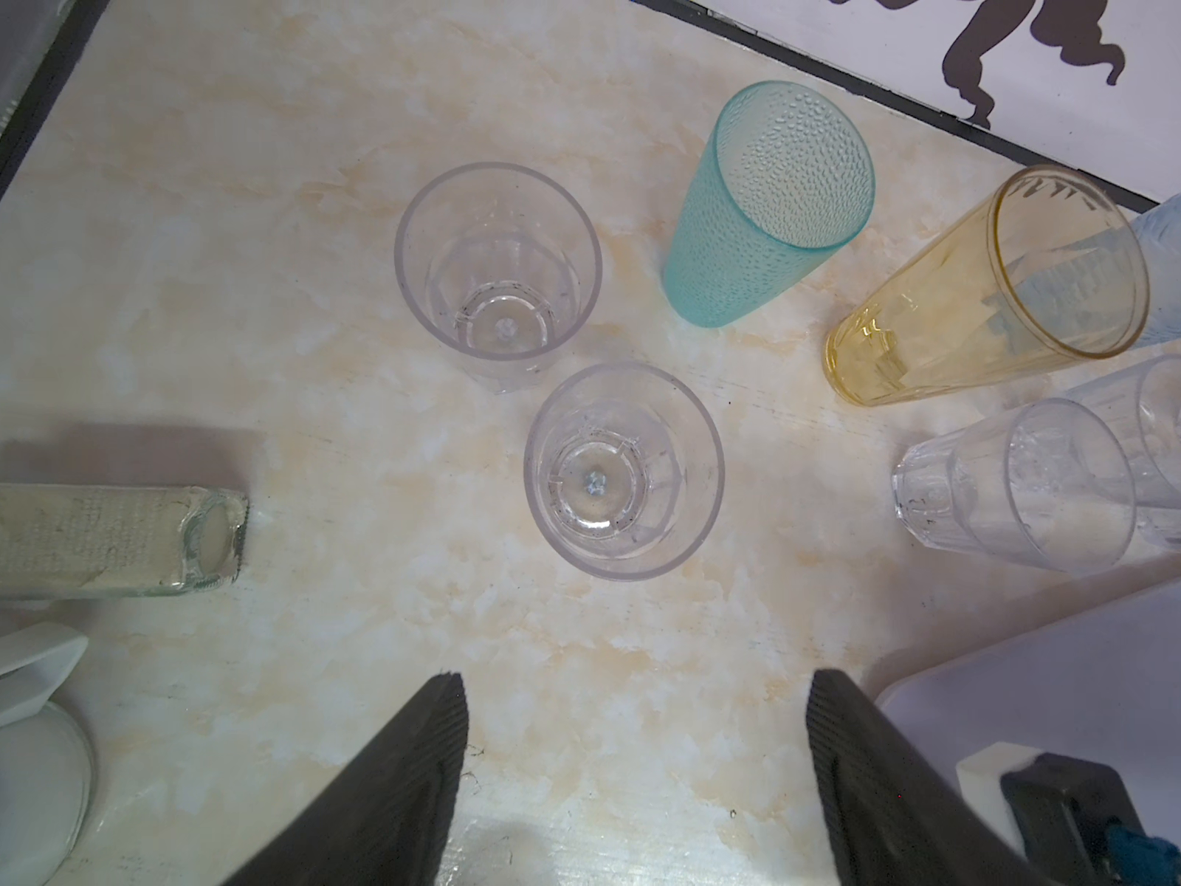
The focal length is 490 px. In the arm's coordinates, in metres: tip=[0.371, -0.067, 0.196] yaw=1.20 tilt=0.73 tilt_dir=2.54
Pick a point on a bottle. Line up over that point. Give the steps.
Bottle: at (77, 541)
Where the gripper would land: (561, 608)
Error right in the image ~ -0.193 m
Error up in the image ~ 0.032 m
Image right, in the arm's axes = (cos(yaw), sin(yaw)) = (cos(1.20), sin(1.20)) = (0.362, 0.932)
Image up, in the arm's axes = (-sin(yaw), cos(yaw)) = (-0.932, 0.362)
Move = error right * image right + error up * image up = -0.193 * (0.362, 0.932) + 0.032 * (-0.932, 0.362) = (-0.100, -0.168) m
Target = tip + move = (0.371, -0.067) + (-0.100, -0.168) = (0.271, -0.235) m
Length of the move = sqrt((-0.100)**2 + (-0.168)**2) = 0.196 m
Lined up before the move (within 0.02 m)? 0.196 >= 0.02, so no
